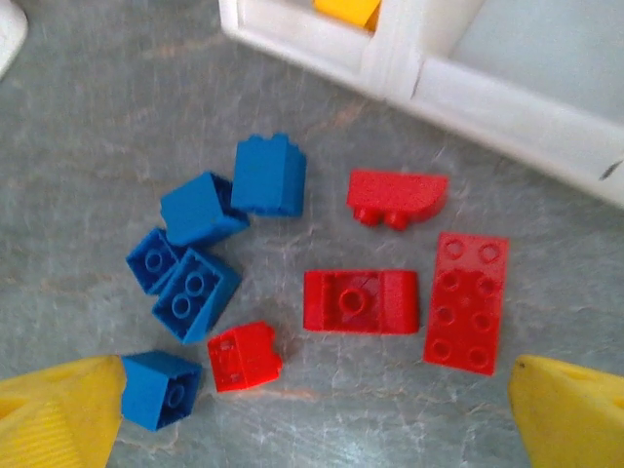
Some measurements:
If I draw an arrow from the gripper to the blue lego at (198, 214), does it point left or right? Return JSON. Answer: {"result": "left"}
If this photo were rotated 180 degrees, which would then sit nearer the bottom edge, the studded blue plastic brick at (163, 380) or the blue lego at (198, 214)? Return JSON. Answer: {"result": "the blue lego"}
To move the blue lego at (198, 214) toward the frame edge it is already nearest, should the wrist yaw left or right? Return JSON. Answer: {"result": "right"}
